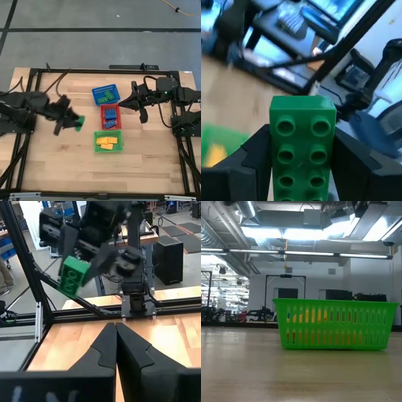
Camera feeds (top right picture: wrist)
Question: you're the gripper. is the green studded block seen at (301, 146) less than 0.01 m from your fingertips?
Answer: no

